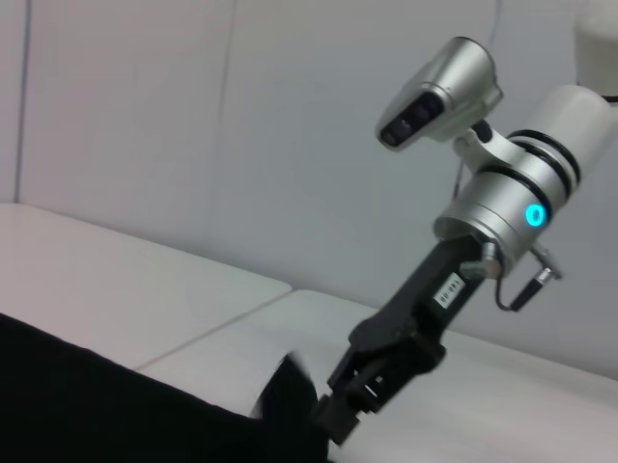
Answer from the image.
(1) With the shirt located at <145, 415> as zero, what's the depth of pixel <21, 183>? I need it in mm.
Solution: 610
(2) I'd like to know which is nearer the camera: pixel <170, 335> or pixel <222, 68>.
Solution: pixel <170, 335>
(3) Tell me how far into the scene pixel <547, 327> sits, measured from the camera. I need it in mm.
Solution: 792
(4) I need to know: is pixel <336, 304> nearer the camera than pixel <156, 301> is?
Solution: Nope
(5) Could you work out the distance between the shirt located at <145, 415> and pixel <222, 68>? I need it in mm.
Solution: 598
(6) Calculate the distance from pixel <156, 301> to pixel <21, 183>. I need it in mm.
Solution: 515
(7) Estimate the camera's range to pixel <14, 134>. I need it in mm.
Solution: 1049
